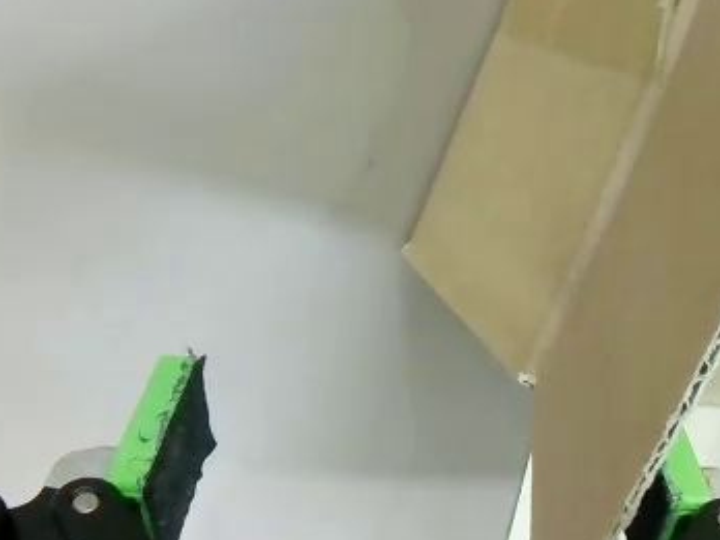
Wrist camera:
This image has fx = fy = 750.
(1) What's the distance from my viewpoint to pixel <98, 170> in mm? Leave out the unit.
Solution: 257
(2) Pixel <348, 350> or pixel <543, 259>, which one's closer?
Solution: pixel <543, 259>
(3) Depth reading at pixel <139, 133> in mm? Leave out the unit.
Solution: 257
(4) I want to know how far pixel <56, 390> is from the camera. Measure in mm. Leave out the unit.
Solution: 289
